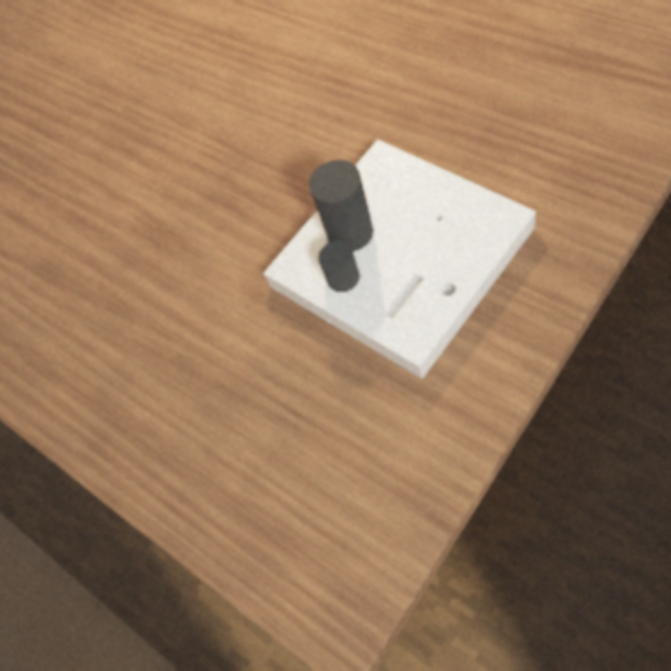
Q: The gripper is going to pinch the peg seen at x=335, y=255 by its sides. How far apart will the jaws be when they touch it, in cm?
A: 2.9
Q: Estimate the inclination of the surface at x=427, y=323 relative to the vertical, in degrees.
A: 90
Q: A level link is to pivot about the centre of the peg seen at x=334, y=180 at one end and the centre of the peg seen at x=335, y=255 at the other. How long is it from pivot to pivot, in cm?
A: 4.5
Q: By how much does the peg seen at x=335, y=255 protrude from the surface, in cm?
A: 3.3
